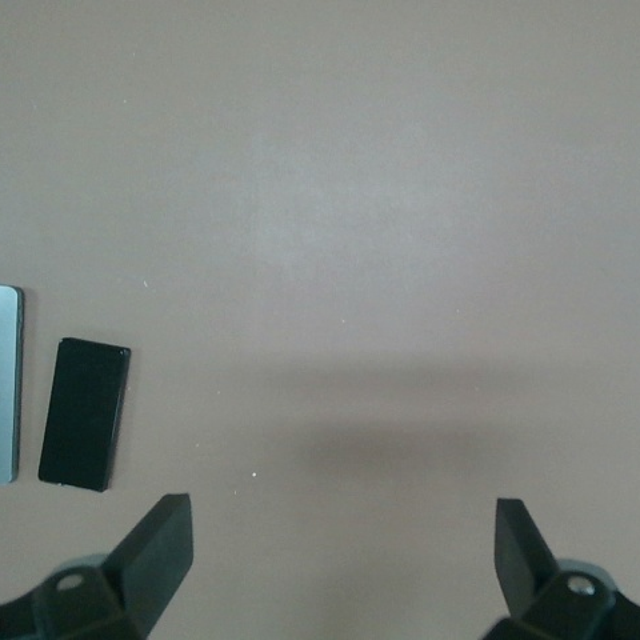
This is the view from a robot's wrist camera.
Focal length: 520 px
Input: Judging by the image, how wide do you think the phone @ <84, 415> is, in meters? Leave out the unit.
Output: 0.076
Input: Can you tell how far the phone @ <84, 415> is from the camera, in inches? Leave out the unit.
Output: 21.4
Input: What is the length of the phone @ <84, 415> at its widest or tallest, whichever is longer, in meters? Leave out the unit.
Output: 0.159
